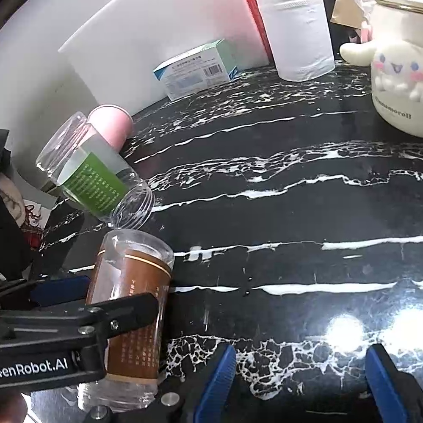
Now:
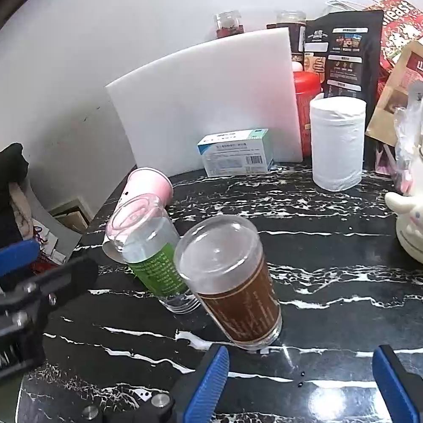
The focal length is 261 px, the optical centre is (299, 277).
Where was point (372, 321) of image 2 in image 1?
[346, 204]
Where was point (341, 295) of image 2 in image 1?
[303, 176]
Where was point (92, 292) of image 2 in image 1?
[63, 241]
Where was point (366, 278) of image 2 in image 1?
[337, 155]
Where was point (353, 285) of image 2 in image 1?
[319, 164]
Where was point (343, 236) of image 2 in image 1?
[310, 117]
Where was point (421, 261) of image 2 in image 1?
[409, 132]
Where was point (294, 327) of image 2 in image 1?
[242, 222]
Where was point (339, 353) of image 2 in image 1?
[299, 246]
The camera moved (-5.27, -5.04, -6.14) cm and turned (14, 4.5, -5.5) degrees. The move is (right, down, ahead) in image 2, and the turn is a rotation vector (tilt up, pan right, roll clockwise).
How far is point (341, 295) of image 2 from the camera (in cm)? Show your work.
Match in image 1: (303, 176)
Lens distortion: too large to triangulate
Depth ≈ 27.8 cm
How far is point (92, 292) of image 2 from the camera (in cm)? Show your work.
Match in image 1: (63, 241)
Lens distortion: too large to triangulate
Depth ≈ 31.4 cm
